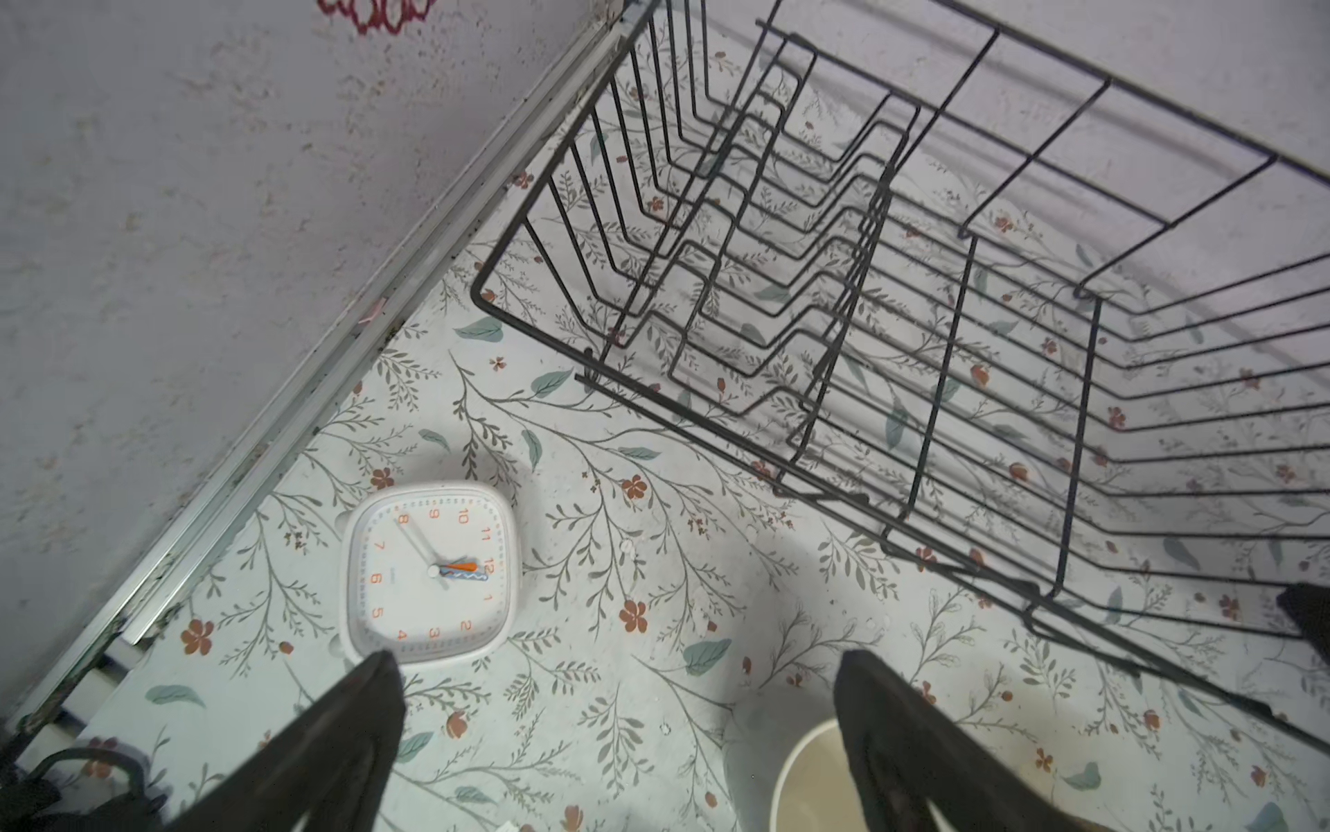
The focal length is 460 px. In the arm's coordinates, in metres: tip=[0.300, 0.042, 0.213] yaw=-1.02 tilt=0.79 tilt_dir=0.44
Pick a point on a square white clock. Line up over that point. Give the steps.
Square white clock: pixel (427, 573)
Spot straight below the gripper: (598, 606)
Gap right in the picture ≈ -0.091 m
Gap up in the picture ≈ 0.020 m
Picture right, in the arm's axes = (cos(yaw), sin(yaw)) = (cos(-1.02), sin(-1.02)) = (0.523, -0.852)
Picture up, in the arm's axes = (-sin(yaw), cos(yaw)) = (0.852, 0.523)
Move = gap right × picture right + gap up × picture up = -0.091 × (0.523, -0.852) + 0.020 × (0.852, 0.523) = (-0.031, 0.088) m
New position = tip + move = (0.300, 0.042) + (-0.031, 0.088) = (0.269, 0.130) m
Length of the move = √((-0.031)² + 0.088²) = 0.093 m
Lined up to begin with (within 0.02 m)? 0.093 ≥ 0.02, so no
